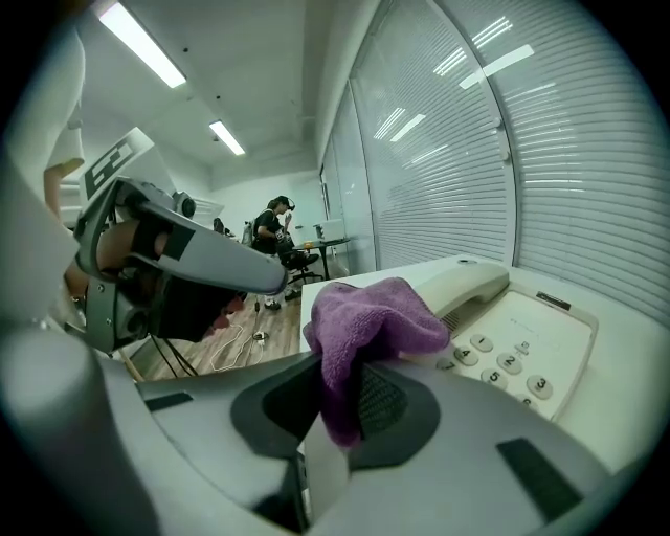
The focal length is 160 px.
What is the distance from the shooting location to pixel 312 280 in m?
2.901

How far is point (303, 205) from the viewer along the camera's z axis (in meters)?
4.138

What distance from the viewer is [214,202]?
3220 mm

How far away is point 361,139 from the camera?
1.159 meters

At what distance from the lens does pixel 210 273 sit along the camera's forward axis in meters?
0.070

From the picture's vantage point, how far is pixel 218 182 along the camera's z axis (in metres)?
3.430

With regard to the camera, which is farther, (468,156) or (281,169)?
(281,169)

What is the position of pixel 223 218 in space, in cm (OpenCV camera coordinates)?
(-317.3, -147.6, 373.3)

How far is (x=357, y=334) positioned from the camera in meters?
0.081

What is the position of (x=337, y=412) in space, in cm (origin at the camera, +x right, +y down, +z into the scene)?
(0.0, 8.6, 7.7)

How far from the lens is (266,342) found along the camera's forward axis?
55.13 inches

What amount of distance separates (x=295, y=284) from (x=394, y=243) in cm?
218.6

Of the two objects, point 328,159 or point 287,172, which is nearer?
point 328,159

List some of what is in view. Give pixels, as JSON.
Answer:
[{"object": "keypad", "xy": [508, 365]}, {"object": "purple cloth", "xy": [366, 319]}, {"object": "handset", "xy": [471, 285]}]

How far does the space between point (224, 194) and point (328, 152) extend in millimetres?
3098

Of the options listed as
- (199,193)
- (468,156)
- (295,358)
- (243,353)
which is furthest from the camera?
(199,193)

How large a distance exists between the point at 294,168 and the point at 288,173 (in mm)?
227

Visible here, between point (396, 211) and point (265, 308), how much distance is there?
2049 millimetres
